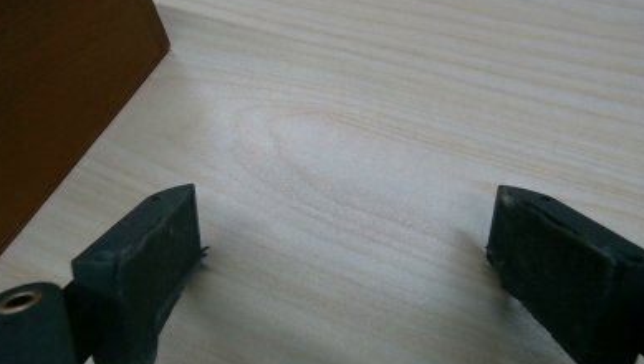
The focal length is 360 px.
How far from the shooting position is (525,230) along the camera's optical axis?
0.077 m

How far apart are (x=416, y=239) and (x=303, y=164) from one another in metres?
0.041

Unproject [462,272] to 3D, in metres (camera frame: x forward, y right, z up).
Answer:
(0.098, 0.038, -0.024)

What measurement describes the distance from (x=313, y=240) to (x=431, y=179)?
0.042 m

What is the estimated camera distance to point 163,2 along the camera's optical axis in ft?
0.505

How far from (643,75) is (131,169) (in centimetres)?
18.5

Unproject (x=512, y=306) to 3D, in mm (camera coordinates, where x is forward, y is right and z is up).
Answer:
(95, 50, -33)

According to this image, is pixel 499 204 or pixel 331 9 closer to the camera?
pixel 499 204

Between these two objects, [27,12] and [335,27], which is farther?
[335,27]

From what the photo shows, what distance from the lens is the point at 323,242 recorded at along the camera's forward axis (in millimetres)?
103

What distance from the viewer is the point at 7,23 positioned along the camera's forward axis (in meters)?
0.082

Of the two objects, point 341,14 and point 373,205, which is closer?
point 373,205

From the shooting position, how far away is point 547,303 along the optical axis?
0.073 m

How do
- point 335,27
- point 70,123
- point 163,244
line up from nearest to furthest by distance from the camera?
point 163,244
point 70,123
point 335,27

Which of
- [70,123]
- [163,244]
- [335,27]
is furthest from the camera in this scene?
[335,27]

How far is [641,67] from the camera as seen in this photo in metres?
0.138

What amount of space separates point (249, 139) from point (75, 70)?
2.14 inches

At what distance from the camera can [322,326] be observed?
3.61 inches

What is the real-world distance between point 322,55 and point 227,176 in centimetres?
6.2

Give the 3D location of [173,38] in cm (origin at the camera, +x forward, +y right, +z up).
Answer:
(14.3, -6.0, 5.8)

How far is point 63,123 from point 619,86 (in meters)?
0.189

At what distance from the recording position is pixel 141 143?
0.388ft

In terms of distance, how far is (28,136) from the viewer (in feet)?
0.314
